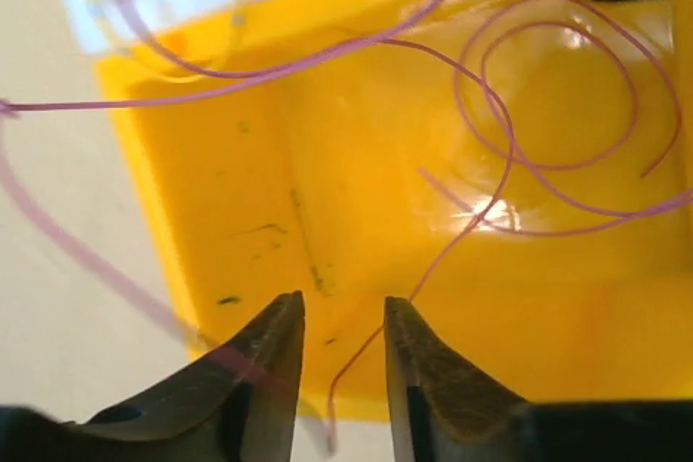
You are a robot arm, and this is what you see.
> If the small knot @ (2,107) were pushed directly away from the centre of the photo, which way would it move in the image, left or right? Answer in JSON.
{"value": "left"}
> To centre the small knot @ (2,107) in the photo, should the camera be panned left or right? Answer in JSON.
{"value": "left"}
